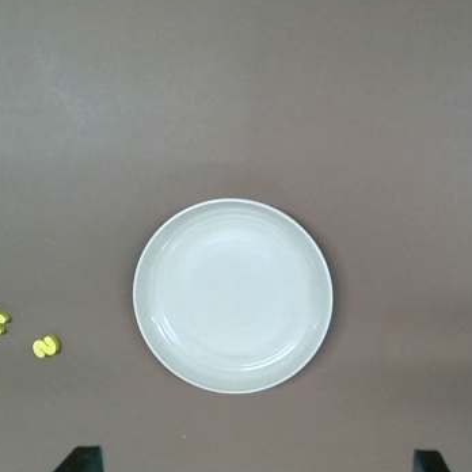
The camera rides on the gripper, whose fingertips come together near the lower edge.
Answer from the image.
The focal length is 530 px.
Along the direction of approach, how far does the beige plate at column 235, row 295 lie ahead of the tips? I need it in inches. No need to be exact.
about 15 in

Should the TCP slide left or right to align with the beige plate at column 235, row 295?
left

